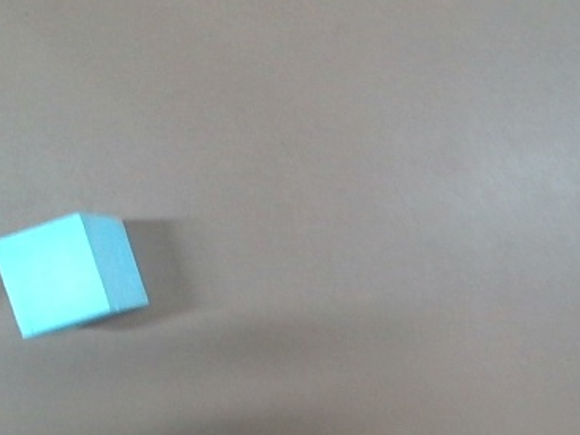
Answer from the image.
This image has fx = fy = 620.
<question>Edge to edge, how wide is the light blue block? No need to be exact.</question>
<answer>The light blue block: about 8 centimetres.</answer>
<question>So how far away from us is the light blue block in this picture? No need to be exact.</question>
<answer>Approximately 36 centimetres.</answer>
